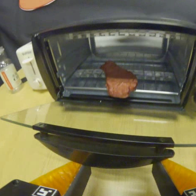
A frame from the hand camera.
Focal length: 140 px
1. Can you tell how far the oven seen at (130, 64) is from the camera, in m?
I'd say 0.379 m.
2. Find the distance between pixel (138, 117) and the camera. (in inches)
Approximately 10.6 in.
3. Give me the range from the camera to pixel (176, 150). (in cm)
Somewhere near 18.6 cm.
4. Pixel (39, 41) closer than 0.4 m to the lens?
Yes.
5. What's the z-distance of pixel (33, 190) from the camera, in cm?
It's roughly 6.2 cm from the lens.
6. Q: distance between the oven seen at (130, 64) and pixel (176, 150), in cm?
29.3 cm
